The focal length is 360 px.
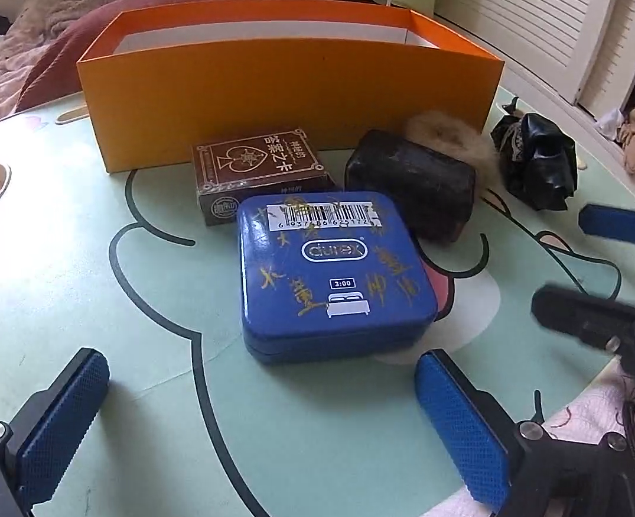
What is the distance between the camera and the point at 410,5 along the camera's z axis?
0.820m

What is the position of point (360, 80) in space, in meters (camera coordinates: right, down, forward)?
(0.024, -0.090, 0.170)

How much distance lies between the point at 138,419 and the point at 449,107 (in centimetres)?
22.6

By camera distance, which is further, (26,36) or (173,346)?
(26,36)

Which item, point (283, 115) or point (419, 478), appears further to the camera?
point (283, 115)

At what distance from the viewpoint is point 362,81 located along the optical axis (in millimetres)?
171

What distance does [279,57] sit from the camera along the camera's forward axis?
5.93 inches

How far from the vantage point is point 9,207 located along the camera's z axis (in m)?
0.147

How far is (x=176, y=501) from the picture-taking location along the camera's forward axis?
0.270 feet

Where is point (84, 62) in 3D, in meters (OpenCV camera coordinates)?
(-0.103, -0.090, 0.123)

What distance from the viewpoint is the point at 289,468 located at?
9.5cm

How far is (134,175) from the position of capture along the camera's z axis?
0.566 feet

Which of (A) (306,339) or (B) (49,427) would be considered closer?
(B) (49,427)

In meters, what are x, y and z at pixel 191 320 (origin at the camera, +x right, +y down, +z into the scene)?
(-0.045, 0.023, 0.124)

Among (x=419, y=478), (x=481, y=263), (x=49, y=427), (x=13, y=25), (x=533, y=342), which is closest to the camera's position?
(x=49, y=427)

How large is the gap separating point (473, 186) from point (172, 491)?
16.6 centimetres

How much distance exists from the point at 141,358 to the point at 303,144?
11.8 centimetres

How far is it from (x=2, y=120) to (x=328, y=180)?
299 mm

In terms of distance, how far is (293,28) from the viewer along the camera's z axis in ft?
0.811

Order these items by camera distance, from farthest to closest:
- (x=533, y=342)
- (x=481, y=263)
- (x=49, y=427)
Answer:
(x=481, y=263)
(x=533, y=342)
(x=49, y=427)

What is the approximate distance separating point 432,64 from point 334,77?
59 millimetres

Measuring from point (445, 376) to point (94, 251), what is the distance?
0.475 ft

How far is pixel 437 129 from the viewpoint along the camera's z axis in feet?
0.592
